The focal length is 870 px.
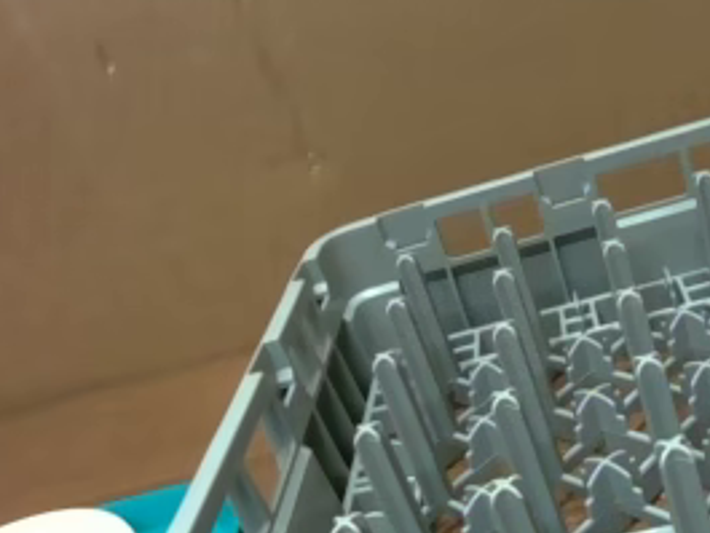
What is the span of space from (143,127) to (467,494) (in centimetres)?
35.4

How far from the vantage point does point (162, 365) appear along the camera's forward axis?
2.271 feet

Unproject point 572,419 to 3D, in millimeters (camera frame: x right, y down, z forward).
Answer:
(107, 75, 413)

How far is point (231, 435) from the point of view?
1.094 feet

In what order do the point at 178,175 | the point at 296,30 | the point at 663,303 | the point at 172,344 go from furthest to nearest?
the point at 172,344 → the point at 178,175 → the point at 296,30 → the point at 663,303

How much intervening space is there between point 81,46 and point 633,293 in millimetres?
393

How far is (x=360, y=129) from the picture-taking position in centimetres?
59.4

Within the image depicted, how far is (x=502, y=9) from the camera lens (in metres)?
0.55

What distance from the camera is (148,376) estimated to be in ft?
2.29

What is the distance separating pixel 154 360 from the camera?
69.2 cm

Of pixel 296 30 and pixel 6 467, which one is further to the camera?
pixel 6 467

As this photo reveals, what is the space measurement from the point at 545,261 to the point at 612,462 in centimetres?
16.8

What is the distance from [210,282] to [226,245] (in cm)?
3.4

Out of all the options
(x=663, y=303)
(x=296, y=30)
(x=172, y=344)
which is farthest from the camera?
(x=172, y=344)

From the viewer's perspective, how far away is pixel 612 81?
55.3 centimetres

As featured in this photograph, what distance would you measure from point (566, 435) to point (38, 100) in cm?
42.3

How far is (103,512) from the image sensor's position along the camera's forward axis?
1.547 feet

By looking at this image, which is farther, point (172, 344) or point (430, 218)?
point (172, 344)

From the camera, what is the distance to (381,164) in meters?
0.60

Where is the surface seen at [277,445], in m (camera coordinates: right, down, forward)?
(-0.032, 0.078, 0.379)

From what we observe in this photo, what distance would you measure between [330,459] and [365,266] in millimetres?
131

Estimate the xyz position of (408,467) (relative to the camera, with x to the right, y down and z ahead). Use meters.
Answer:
(0.026, 0.095, 0.408)

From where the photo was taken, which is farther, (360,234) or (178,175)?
(178,175)
